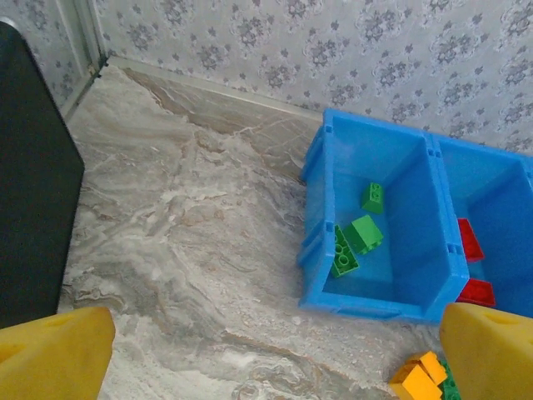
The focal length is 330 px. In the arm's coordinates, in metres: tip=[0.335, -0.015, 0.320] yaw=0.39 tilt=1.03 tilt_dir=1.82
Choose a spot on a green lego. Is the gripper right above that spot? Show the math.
Green lego: pixel (363, 235)
Where the gripper would land: (209, 382)
Gap right in the image ≈ 0.182 m
Gap up in the image ≈ 0.173 m
Image right, in the arm's axes = (cos(yaw), sin(yaw)) = (cos(0.39), sin(0.39)) = (0.925, 0.380)
Image up, in the arm's axes = (-sin(yaw), cos(yaw)) = (-0.380, 0.925)
Move = gap right × image right + gap up × image up = 0.182 × (0.925, 0.380) + 0.173 × (-0.380, 0.925) = (0.103, 0.229) m
Goal = tip + move = (0.335, -0.015) + (0.103, 0.229) = (0.438, 0.214) m
Distance to move = √(0.103² + 0.229²) = 0.251 m
Lined up (within 0.02 m)? 0.251 ≥ 0.02, so no
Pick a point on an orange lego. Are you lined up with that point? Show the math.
Orange lego: pixel (428, 360)
Where the gripper would land: (209, 382)
Gap right in the image ≈ 0.247 m
Gap up in the image ≈ 0.024 m
Image right, in the arm's axes = (cos(yaw), sin(yaw)) = (cos(0.39), sin(0.39)) = (0.925, 0.380)
Image up, in the arm's axes = (-sin(yaw), cos(yaw)) = (-0.380, 0.925)
Move = gap right × image right + gap up × image up = 0.247 × (0.925, 0.380) + 0.024 × (-0.380, 0.925) = (0.219, 0.116) m
Goal = tip + move = (0.335, -0.015) + (0.219, 0.116) = (0.554, 0.101) m
Distance to move = √(0.219² + 0.116²) = 0.248 m
Lined up (within 0.02 m)? 0.248 ≥ 0.02, so no
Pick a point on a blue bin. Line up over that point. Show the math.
Blue bin: pixel (405, 281)
Where the gripper would land: (209, 382)
Gap right in the image ≈ 0.235 m
Gap up in the image ≈ 0.116 m
Image right, in the arm's axes = (cos(yaw), sin(yaw)) = (cos(0.39), sin(0.39)) = (0.925, 0.380)
Image up, in the arm's axes = (-sin(yaw), cos(yaw)) = (-0.380, 0.925)
Move = gap right × image right + gap up × image up = 0.235 × (0.925, 0.380) + 0.116 × (-0.380, 0.925) = (0.173, 0.197) m
Goal = tip + move = (0.335, -0.015) + (0.173, 0.197) = (0.508, 0.182) m
Distance to move = √(0.173² + 0.197²) = 0.262 m
Lined up already (within 0.02 m)? 0.262 ≥ 0.02, so no
